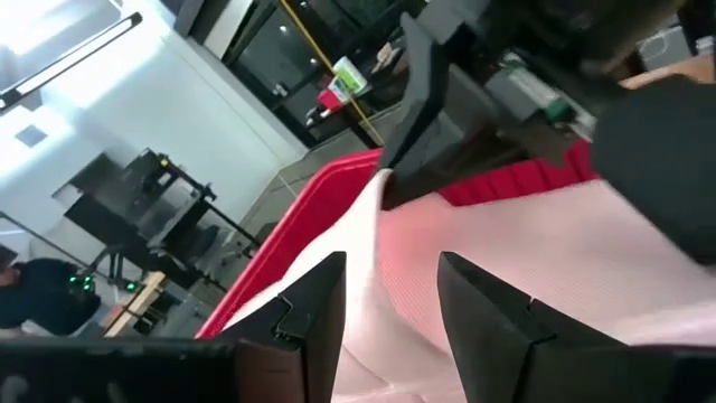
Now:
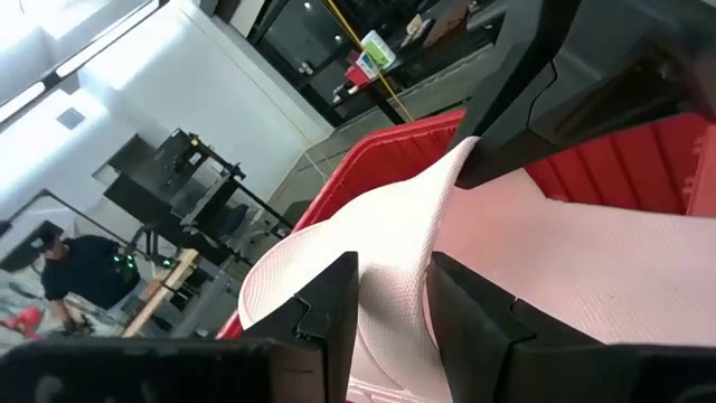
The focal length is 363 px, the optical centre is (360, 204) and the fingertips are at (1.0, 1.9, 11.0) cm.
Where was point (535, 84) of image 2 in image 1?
[426, 135]
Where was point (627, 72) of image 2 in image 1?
[484, 132]
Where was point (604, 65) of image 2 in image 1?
[465, 127]
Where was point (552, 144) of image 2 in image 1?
[445, 177]
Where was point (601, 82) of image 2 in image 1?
[465, 139]
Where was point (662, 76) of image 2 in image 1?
[499, 138]
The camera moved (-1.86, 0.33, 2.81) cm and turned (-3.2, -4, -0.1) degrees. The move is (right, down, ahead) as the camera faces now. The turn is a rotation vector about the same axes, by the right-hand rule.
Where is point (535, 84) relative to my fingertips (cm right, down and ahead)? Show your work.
Match in image 1: (426, 135)
Lens distortion: small
Corrected for the turn = (426, 135) rotated by (3.2, 4, 0.1) degrees = (454, 113)
Disparity in x = 454 - 535 = -81 px
Pixels from centre = 454 - 360 = 94 px
Depth = (focal length * move right - pixels from centre * move ahead) / disparity = (363 * (-1.86) - 94 * 2.81) / (-81) = (-675.18 - 264.14) / (-81) = -939.32 / (-81) = 11.6 cm
Right of the camera = (x - centre x) * depth / focal length = (535 - 360) * 11.6 / 363 = 5.6 cm
Down from the camera = (y - centre y) * depth / focal length = (84 - 204) * 11.6 / 363 = -3.8 cm
From the fingertips = (right, down, depth) - fingertips = (5.6, -3.8, 11.6) - (1.0, 1.9, 11.0) = (4.6, -5.7, 0.6) cm
Between the fingers? no
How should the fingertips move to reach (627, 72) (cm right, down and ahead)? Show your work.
Match in image 1: (484, 132)
Lens distortion: small
Corrected for the turn = (484, 132) rotated by (3.2, 4, 0.1) degrees = (515, 109)
Disparity in x = 515 - 627 = -112 px
Pixels from centre = 515 - 360 = 155 px
Depth = (focal length * move right - pixels from centre * move ahead) / disparity = (363 * (-1.86) - 155 * 2.81) / (-112) = (-675.18 - 435.55) / (-112) = -1110.73 / (-112) = 9.9 cm
Right of the camera = (x - centre x) * depth / focal length = (627 - 360) * 9.9 / 363 = 7.3 cm
Down from the camera = (y - centre y) * depth / focal length = (72 - 204) * 9.9 / 363 = -3.6 cm
From the fingertips = (right, down, depth) - fingertips = (7.3, -3.6, 9.9) - (1.0, 1.9, 11.0) = (6.3, -5.5, -1.1) cm
Between the fingers? no
